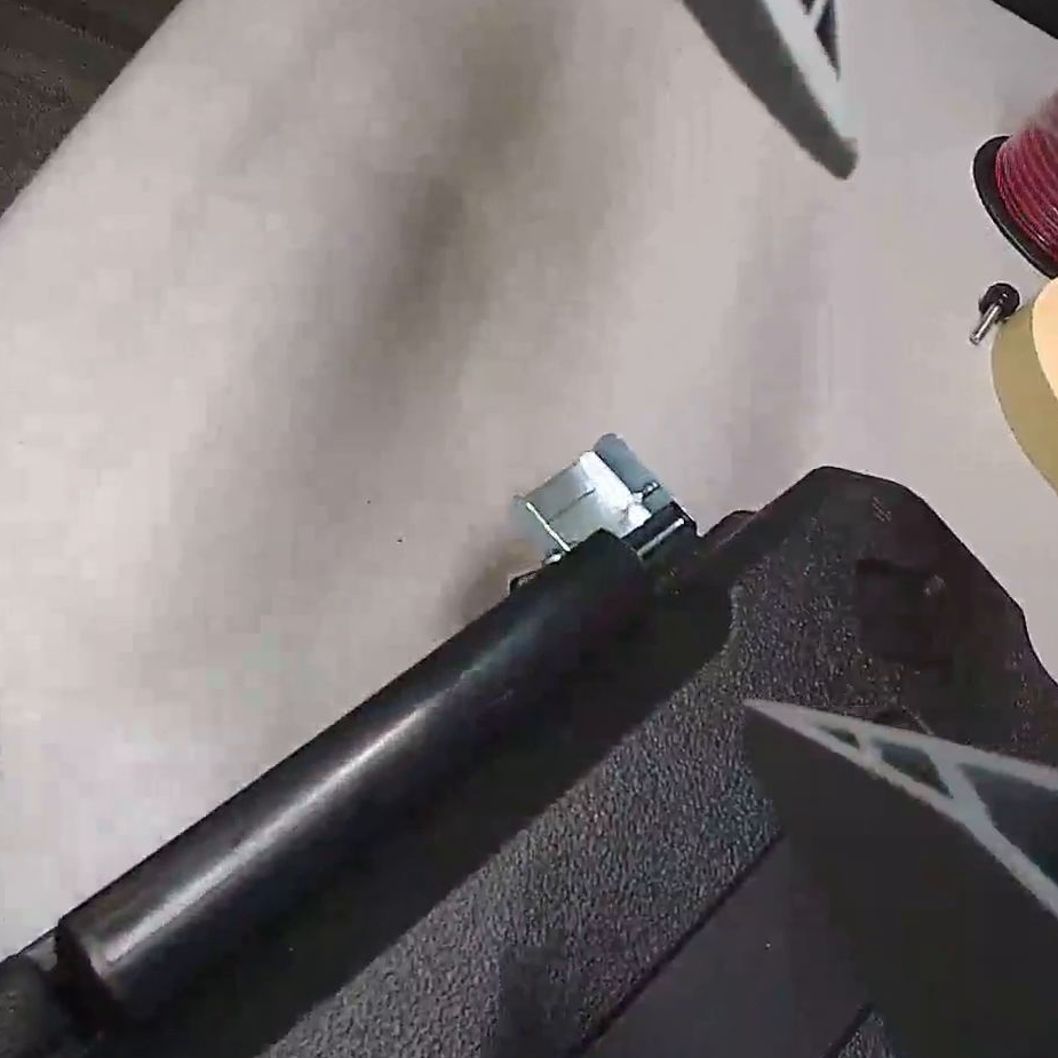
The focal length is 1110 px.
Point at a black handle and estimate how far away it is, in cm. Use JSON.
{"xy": [140, 940], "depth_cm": 14.8}
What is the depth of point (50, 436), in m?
0.305
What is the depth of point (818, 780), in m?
0.097
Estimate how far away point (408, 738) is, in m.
0.170
